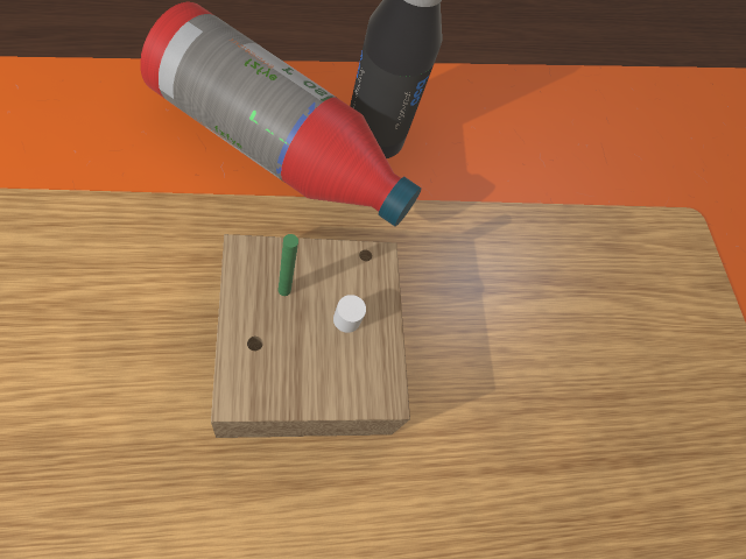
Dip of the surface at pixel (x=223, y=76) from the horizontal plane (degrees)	31°
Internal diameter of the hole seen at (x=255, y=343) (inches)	0.3 inches
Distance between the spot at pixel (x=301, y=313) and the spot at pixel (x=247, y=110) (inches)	5.3 inches
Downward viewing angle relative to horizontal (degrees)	62°
